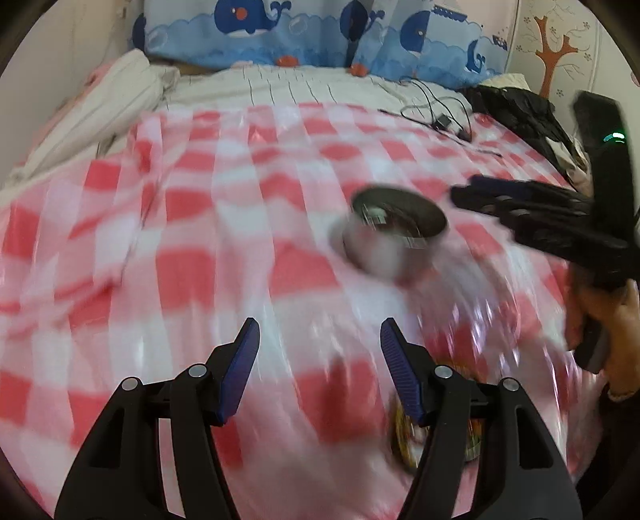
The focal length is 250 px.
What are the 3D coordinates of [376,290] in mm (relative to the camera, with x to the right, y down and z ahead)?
(50, 26, 206)

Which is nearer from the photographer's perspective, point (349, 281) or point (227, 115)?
point (349, 281)

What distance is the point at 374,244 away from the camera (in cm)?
20.2

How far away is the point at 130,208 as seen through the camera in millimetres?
196

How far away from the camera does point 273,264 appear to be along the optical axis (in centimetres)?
18.6

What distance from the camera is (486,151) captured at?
19.20 inches

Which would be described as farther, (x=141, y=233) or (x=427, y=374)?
(x=141, y=233)

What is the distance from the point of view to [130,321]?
147mm

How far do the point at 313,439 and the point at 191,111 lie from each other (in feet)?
1.871

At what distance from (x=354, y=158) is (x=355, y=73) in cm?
64.8

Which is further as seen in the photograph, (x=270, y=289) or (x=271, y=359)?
(x=270, y=289)

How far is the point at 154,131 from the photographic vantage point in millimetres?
282

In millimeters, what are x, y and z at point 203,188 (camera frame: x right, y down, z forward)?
(-134, -84, 258)

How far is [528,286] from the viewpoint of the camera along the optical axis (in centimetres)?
21.8

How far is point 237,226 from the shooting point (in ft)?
0.659

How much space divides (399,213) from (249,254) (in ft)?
0.548

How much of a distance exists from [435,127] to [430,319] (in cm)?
64.9
